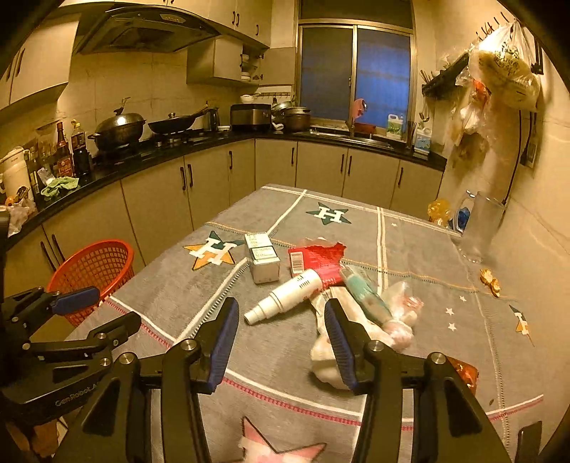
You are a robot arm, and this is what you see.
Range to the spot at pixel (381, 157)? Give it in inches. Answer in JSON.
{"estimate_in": 50.1}

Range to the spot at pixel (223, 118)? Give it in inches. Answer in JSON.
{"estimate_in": 70.0}

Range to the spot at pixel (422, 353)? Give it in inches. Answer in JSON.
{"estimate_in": 7.8}

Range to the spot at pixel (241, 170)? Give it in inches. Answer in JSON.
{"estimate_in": 59.8}

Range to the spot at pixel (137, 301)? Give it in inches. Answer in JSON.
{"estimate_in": 9.4}

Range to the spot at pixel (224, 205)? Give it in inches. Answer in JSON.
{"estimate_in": 57.4}

